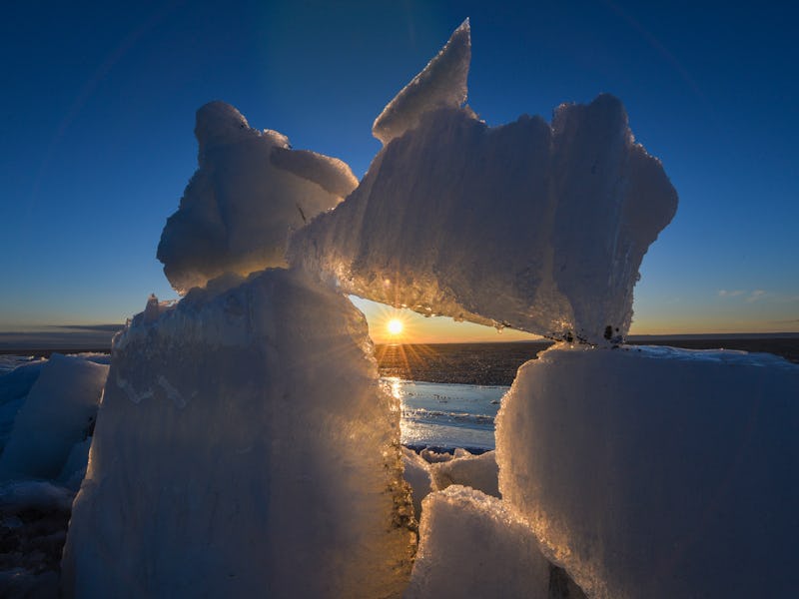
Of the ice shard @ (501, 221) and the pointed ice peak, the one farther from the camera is the pointed ice peak.
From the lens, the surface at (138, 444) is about 42.4 inches away.
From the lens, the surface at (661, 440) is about 28.6 inches away.
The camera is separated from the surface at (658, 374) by 30.0 inches.
